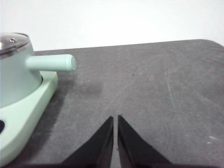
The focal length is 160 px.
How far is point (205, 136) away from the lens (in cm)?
26.6

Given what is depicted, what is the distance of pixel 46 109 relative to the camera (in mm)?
347

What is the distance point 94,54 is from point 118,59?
11.6 centimetres

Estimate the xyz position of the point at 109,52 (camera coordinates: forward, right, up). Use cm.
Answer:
(63.8, -2.1, 12.4)

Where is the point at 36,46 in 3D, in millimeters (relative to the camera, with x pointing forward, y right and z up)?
(709, -351, 165)

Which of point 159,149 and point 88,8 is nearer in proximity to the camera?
point 159,149

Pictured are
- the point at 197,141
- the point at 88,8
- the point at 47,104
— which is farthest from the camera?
the point at 88,8

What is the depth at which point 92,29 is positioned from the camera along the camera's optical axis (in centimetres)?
67.9

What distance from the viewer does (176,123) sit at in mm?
293

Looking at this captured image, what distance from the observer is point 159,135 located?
0.272m

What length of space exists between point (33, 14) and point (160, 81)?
571 millimetres

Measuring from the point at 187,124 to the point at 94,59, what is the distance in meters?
0.398

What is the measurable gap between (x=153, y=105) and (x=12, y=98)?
27.0 cm

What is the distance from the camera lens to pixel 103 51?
66.3 cm

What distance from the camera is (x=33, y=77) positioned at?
304mm

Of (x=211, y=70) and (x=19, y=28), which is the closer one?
(x=211, y=70)

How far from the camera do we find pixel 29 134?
0.251 m
